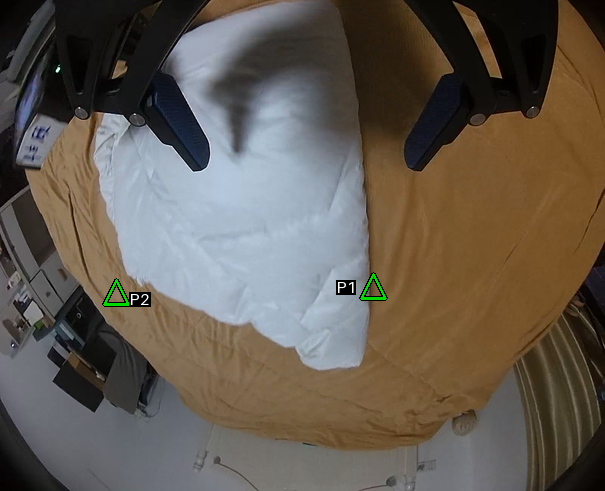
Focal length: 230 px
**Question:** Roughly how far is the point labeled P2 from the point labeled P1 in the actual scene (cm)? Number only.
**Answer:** 63.9

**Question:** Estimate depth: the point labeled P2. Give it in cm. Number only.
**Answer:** 46.5

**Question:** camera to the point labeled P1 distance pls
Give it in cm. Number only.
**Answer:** 31.0

